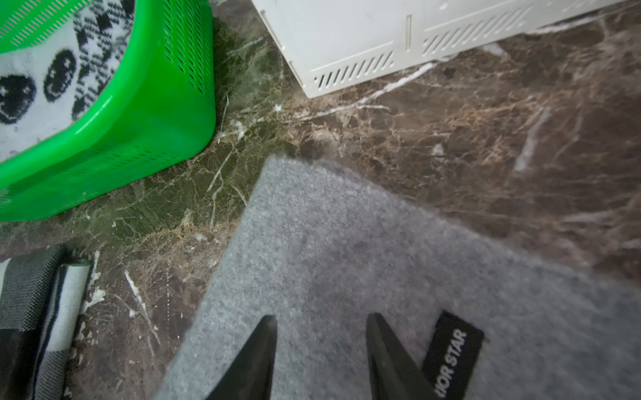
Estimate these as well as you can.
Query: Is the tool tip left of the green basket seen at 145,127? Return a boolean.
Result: False
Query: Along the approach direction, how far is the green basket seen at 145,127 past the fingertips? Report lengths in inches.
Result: Roughly 4.1 in
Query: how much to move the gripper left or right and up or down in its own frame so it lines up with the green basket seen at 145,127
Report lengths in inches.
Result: 5.0 in to the left and 2.4 in up
